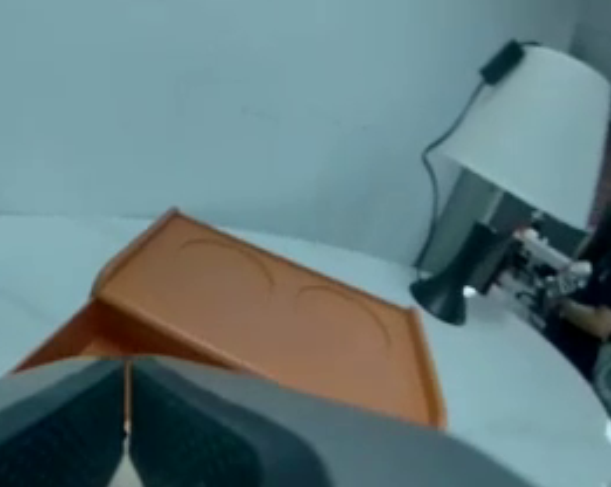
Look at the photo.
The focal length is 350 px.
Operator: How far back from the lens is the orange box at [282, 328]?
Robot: 261mm
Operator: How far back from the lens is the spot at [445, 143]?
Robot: 486mm
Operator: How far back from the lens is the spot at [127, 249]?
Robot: 233mm
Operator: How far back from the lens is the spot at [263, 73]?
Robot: 439mm
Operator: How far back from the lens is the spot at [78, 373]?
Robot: 87mm
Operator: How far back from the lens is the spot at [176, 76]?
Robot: 355mm
